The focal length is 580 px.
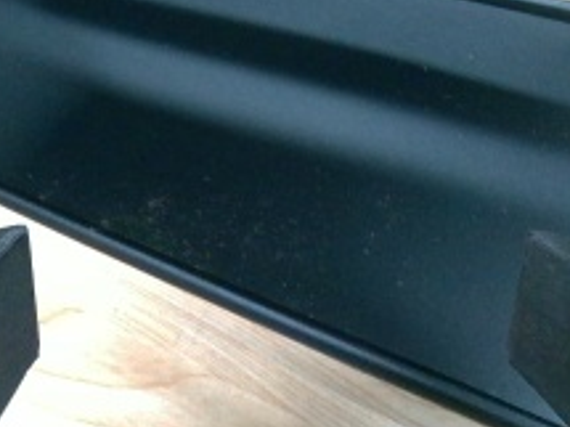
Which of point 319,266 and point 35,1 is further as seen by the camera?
point 35,1

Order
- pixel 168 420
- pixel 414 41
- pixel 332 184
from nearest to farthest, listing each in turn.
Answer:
pixel 168 420, pixel 332 184, pixel 414 41

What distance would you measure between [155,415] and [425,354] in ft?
0.242

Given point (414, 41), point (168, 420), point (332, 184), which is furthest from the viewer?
point (414, 41)

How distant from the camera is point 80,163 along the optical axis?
201 mm

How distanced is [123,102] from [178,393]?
0.389 feet

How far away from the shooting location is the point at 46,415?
15.1cm

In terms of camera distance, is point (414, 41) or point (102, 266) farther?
point (414, 41)

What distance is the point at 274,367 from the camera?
0.160m

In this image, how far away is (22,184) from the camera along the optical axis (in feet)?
0.642

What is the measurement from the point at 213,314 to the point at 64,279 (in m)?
0.050

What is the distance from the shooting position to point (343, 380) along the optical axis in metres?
0.157

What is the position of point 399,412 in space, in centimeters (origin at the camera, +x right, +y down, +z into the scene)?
(2.9, 5.1, 15.2)

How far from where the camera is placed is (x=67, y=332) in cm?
16.7

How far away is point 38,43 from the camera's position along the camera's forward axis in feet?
0.802

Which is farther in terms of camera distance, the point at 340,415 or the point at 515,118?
the point at 515,118

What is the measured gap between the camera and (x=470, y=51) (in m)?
0.234

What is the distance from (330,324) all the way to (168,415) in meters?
0.050

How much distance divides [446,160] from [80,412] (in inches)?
5.48

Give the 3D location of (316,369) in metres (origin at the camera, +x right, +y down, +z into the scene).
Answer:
(0.008, 0.043, 0.159)

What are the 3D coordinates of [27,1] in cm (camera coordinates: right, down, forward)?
(-12.4, -10.2, 26.5)

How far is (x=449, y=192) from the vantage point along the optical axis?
19.2cm

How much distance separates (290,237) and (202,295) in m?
0.033
